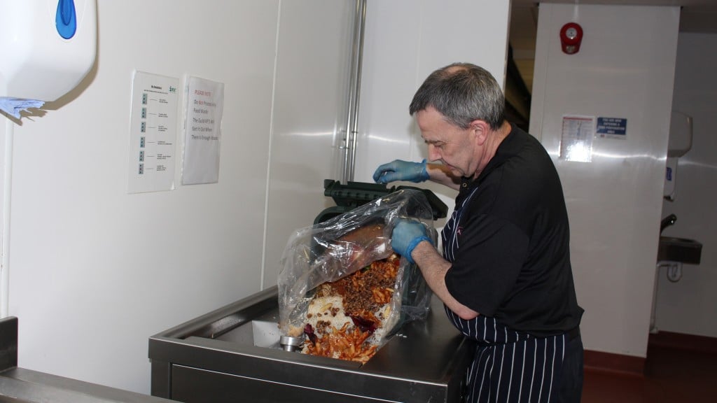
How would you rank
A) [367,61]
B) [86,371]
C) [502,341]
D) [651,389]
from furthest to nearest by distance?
[651,389] → [367,61] → [502,341] → [86,371]

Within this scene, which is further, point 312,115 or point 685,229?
point 685,229

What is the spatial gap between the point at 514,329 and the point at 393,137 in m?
1.17

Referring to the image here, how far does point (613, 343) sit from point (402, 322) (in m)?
3.17

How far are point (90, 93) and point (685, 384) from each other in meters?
4.30

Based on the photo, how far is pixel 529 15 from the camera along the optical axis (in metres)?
4.48

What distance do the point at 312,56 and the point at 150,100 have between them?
93 centimetres

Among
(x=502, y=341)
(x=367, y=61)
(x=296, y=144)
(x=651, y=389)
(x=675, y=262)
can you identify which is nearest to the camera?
(x=502, y=341)

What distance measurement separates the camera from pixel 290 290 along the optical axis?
1518 mm

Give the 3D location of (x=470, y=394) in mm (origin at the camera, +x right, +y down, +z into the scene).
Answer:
(310, 533, 1644)

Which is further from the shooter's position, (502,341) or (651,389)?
(651,389)

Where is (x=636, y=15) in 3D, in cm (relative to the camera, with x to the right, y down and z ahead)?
(189, -127, 404)

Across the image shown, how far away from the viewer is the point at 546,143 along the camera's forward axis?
4.22m

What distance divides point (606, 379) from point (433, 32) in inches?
113

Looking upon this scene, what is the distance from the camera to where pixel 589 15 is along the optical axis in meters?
4.10

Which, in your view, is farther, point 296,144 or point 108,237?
point 296,144

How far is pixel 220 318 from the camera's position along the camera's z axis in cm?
147

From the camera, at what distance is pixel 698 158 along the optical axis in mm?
4926

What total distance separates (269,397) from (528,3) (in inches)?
146

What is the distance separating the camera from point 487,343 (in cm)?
159

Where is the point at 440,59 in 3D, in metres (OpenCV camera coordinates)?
(0.33, -0.58, 2.42)

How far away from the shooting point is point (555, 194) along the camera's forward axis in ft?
4.74

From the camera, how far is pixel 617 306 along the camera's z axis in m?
4.16
